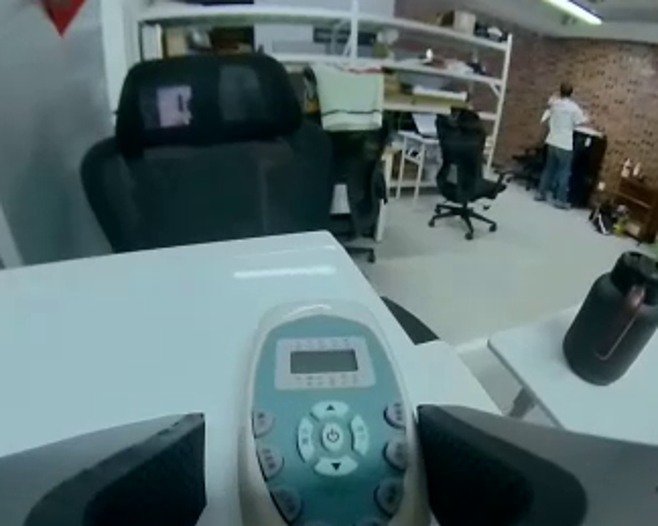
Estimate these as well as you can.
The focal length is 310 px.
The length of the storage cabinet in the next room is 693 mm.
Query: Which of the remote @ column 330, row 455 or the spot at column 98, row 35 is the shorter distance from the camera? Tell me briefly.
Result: The remote @ column 330, row 455, it seems.
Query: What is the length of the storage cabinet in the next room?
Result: 693 mm
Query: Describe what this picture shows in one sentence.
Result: A gripper is positioned around a remote with a teal face at a white table, in a workspace with black office chairs, shelves and a person standing near a brick wall.
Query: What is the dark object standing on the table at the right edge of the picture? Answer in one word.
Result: Bottle
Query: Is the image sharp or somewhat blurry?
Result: The image is somewhat blurry, with little fine detail visible.
